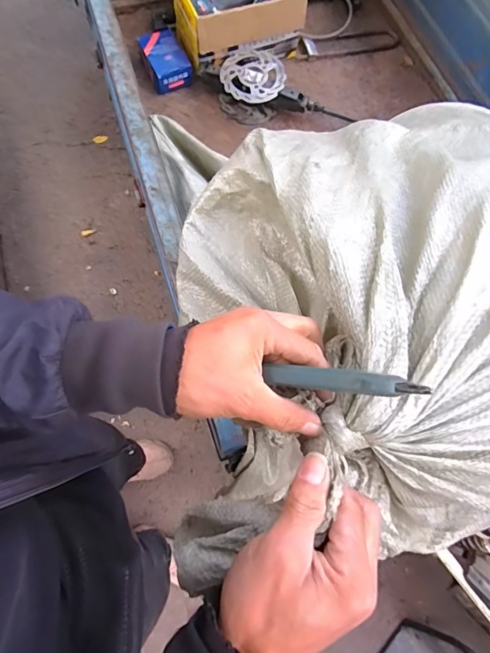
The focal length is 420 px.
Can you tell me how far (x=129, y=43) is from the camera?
3.931 feet

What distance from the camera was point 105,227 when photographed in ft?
5.22

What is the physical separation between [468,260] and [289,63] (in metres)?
1.14

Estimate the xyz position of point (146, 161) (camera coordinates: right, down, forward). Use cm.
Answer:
(-14.5, -24.4, 60.5)

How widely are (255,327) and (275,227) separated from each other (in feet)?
0.57

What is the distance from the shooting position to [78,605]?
0.37 metres

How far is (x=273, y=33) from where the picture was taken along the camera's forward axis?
112.7 cm

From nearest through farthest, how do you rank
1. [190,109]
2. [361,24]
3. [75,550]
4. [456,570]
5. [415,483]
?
[415,483] → [75,550] → [456,570] → [190,109] → [361,24]

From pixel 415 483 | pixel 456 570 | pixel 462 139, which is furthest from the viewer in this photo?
pixel 456 570

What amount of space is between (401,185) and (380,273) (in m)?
0.18

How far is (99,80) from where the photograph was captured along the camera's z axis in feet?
5.81

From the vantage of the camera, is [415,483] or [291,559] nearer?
[291,559]

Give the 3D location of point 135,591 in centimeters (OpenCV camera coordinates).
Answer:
(-11.0, 26.4, 43.0)

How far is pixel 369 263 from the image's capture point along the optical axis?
0.33m

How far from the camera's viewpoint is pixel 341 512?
0.897ft

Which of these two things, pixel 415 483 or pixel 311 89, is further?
pixel 311 89

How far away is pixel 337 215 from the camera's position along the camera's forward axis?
1.150 feet

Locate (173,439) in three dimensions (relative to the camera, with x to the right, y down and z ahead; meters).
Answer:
(-0.235, 0.365, 1.379)

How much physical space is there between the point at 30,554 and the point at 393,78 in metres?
1.44

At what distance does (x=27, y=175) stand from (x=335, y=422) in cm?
177.3

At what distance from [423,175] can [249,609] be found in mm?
403

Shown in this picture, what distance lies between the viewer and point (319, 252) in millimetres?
334

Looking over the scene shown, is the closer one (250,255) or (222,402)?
(222,402)
